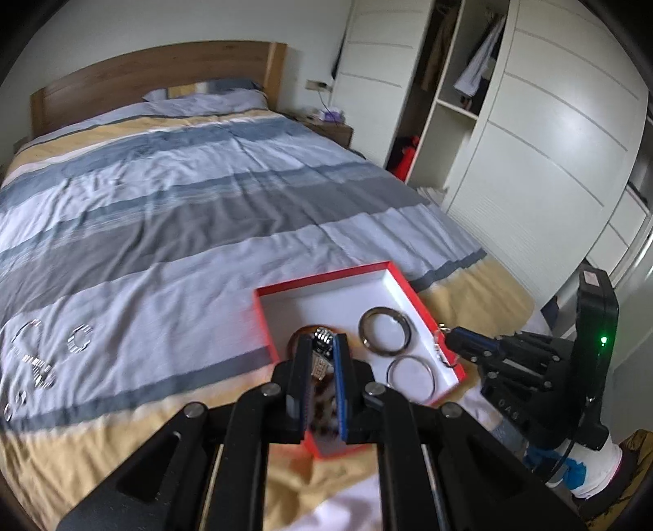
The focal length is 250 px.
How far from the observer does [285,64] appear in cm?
132.9

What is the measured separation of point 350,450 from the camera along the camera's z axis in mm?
191

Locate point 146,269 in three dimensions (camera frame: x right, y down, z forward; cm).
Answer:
(-26.5, -0.9, 30.9)

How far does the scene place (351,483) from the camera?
0.600 ft

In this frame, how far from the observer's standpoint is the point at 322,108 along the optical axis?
5.622ft

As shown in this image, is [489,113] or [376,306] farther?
[489,113]

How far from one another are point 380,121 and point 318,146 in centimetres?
89.7

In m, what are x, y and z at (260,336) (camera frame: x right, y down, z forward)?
(-0.074, 0.072, 0.285)

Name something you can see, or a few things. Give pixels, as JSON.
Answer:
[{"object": "thin silver ring", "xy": [411, 373]}]

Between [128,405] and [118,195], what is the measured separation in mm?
498

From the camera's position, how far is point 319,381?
10.11 inches

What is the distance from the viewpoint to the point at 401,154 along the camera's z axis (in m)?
1.50

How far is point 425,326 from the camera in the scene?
0.32 metres

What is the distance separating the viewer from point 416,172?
4.702 feet

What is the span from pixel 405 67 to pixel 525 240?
118.5 centimetres

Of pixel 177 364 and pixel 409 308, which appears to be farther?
pixel 409 308

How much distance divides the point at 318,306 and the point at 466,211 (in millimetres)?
1153

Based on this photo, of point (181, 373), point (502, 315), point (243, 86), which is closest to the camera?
point (181, 373)
